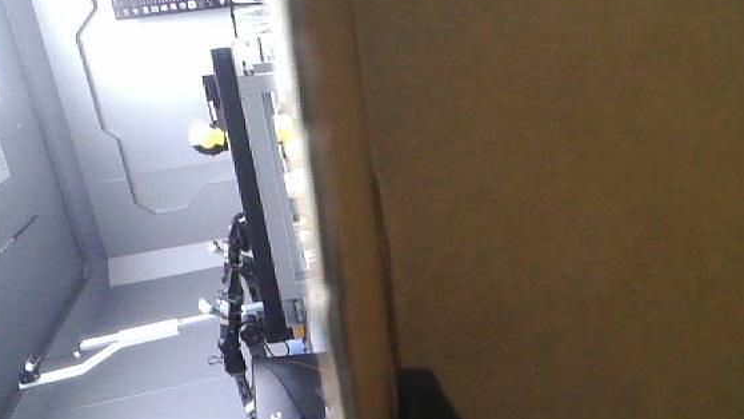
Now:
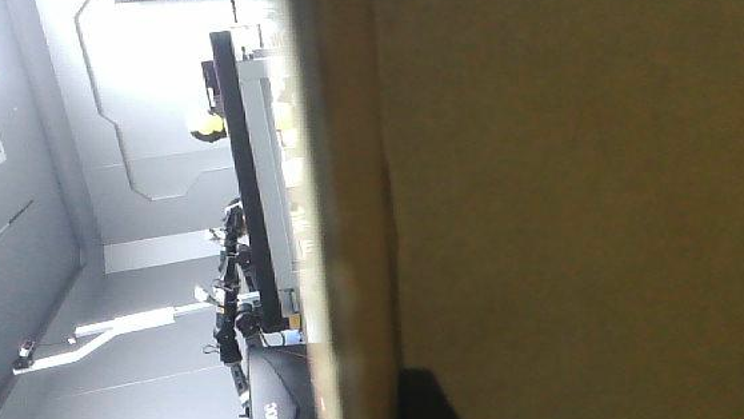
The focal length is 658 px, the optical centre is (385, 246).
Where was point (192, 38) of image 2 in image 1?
[193, 53]
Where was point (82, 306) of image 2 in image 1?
[87, 319]
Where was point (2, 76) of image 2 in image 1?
[3, 92]
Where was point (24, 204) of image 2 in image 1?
[28, 219]
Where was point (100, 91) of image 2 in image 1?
[103, 107]
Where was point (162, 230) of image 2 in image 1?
[165, 242]
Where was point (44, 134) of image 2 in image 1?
[47, 149]
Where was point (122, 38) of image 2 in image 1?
[123, 53]
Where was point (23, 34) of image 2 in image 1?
[25, 50]
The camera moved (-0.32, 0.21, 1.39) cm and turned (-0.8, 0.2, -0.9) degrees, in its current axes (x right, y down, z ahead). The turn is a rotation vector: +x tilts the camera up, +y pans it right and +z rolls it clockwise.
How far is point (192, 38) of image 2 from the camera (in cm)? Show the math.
Same point in image 1: (193, 53)
Lens distortion: small
Corrected for the turn = (193, 53) rotated by (0.8, -0.2, 0.9) degrees = (193, 40)
Disparity in y = 40 - 38 = 2 px, too small to triangulate
Estimated depth: about 303.8 cm
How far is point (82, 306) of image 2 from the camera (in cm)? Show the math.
Same point in image 1: (87, 319)
Lens distortion: small
Corrected for the turn = (87, 319) rotated by (0.8, -0.2, 0.9) degrees = (84, 305)
Disparity in x = 84 - 82 = 2 px, too small to triangulate
Estimated depth: about 345.4 cm
